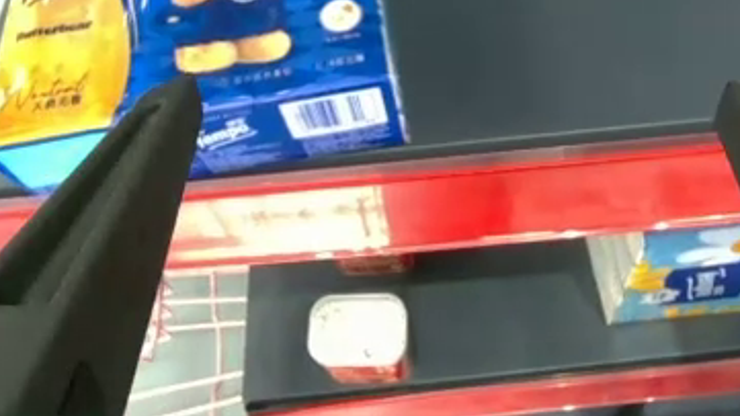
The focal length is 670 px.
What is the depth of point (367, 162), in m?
0.292
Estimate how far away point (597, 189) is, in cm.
29.9
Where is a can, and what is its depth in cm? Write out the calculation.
Position in the image: (357, 322)
Endpoints: (308, 338), (406, 338)
Apparent span = 406 - 308 = 98 px
Actual span ≈ 8.6 cm
Distance from the camera = focal length · actual span / apparent span = 670 · 8.6 / 98 = 58.8 cm
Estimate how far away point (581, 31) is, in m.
0.315
